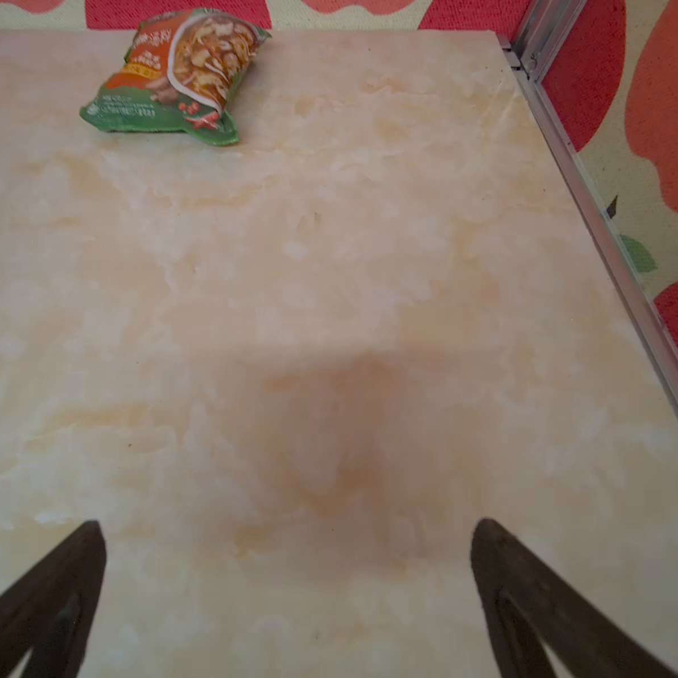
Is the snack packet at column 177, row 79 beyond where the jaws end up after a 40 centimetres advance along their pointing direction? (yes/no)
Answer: no
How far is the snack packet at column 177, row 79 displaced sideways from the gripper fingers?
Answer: 7.9 centimetres to the left
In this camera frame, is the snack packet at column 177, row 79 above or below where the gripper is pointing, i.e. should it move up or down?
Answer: up
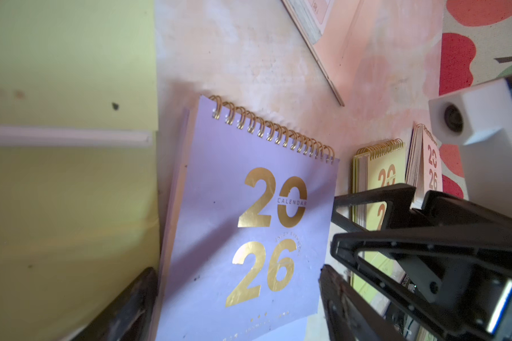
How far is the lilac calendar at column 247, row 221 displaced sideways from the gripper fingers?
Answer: 0.7 centimetres to the right
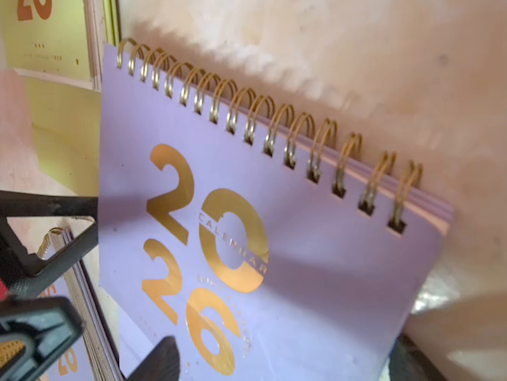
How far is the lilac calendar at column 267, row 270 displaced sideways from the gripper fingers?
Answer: 0.5 centimetres to the left
